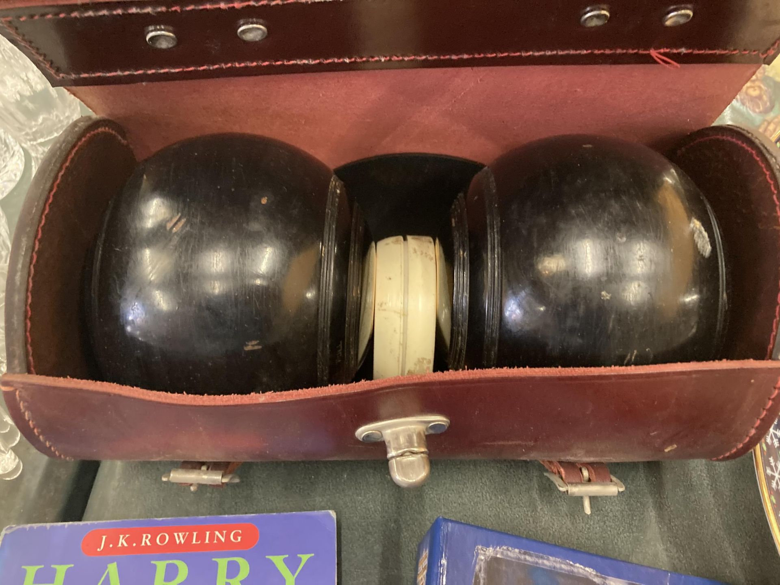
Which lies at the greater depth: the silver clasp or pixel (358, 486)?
Pixel (358, 486)
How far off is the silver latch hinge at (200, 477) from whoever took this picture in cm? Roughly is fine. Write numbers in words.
Thirty-three centimetres
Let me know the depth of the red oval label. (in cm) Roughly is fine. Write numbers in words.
Thirty-three centimetres
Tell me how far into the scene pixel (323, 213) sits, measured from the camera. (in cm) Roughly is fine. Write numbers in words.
Twenty-nine centimetres
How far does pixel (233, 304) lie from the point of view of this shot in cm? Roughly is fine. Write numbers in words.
Twenty-seven centimetres
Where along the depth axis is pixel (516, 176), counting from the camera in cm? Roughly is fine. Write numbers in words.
Thirty centimetres
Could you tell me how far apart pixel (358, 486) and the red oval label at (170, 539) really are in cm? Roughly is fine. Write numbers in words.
Nine centimetres
